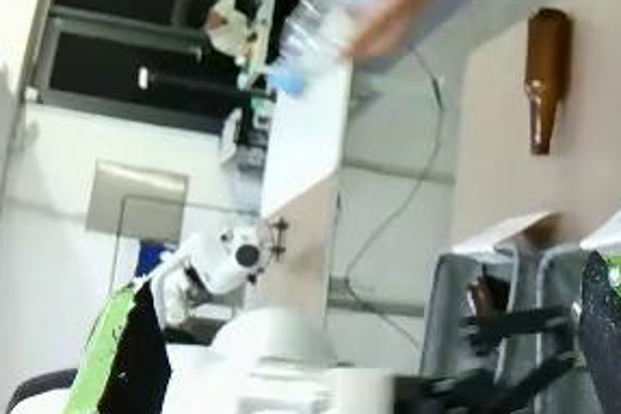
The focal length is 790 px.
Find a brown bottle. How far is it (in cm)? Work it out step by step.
Location: (550, 27)
Edge pixels: (541, 155), (550, 10)
Size in pixels = √((550 − 541)² + (155 − 10)²) = 145 px
Physical size ≈ 19.1 cm
Distance from the camera = focal length × physical size ÷ size in pixels = 790 × 19.1 ÷ 145 = 104.1 cm
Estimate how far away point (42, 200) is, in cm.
556.2
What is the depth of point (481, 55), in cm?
128.6
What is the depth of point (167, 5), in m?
6.11
